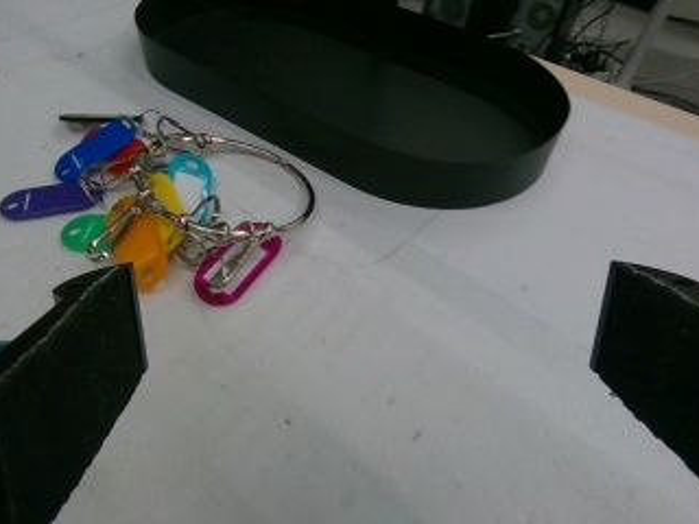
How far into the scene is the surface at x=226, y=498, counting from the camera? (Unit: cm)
14.6 centimeters

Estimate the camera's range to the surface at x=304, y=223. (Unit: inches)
9.1 inches

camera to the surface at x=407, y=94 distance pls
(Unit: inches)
12.6 inches

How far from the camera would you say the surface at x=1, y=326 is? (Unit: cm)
17.6 centimeters

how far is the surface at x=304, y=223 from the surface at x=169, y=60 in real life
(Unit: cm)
14.7 centimeters

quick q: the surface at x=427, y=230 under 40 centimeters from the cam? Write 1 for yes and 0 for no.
1

